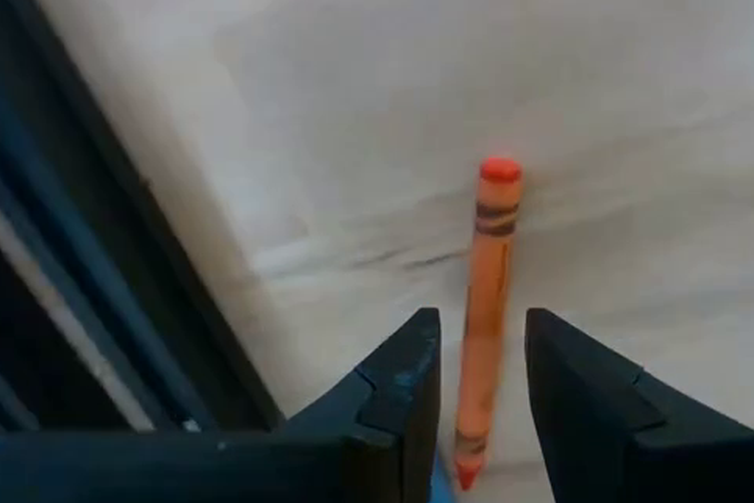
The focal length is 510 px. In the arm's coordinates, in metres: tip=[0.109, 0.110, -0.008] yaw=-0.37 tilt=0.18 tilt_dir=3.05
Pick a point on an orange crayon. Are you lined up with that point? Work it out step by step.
Orange crayon: pixel (498, 189)
Where the gripper would land: (492, 316)
Offset right in the image ≈ 0.000 m
Offset up in the image ≈ 0.030 m
Image right, in the arm's axes = (cos(yaw), sin(yaw)) = (cos(-0.37), sin(-0.37)) = (0.932, -0.362)
Image up, in the arm's axes = (-sin(yaw), cos(yaw)) = (0.362, 0.932)
Move = offset right × image right + offset up × image up = 0.000 × (0.932, -0.362) + 0.030 × (0.362, 0.932) = (0.011, 0.028) m
New position = tip + move = (0.109, 0.110) + (0.011, 0.028) = (0.120, 0.138) m
Distance to move = √(0.011² + 0.028²) = 0.030 m
Lined up (within 0.02 m)? 0.030 ≥ 0.02, so no
